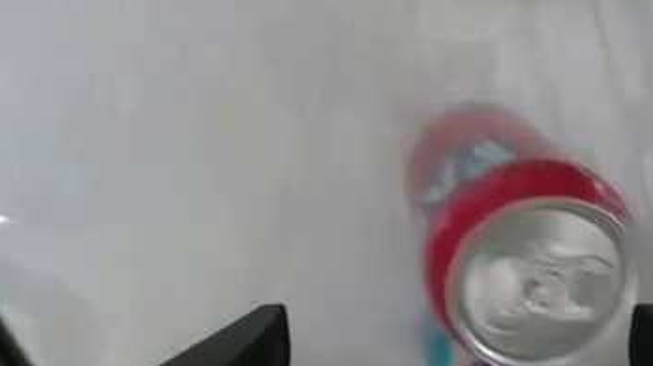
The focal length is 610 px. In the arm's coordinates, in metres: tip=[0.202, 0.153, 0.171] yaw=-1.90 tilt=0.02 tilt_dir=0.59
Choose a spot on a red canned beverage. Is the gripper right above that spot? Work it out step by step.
Red canned beverage: pixel (530, 261)
Where the gripper would land: (451, 217)
Offset right in the image: about 0.022 m
Offset up in the image: about -0.011 m
Image right, in the arm's axes = (cos(yaw), sin(yaw)) = (cos(-1.90), sin(-1.90)) = (-0.323, -0.946)
Image up, in the arm's axes = (-sin(yaw), cos(yaw)) = (0.946, -0.323)
Move = offset right * image right + offset up * image up = 0.022 * (-0.323, -0.946) + (-0.011) * (0.946, -0.323) = (-0.018, -0.017) m
Target = tip + move = (0.202, 0.153) + (-0.018, -0.017) = (0.184, 0.136) m
Distance to move = sqrt((-0.018)^2 + (-0.017)^2) = 0.025 m
Lined up (within 0.02 m)? 0.025 >= 0.02, so no
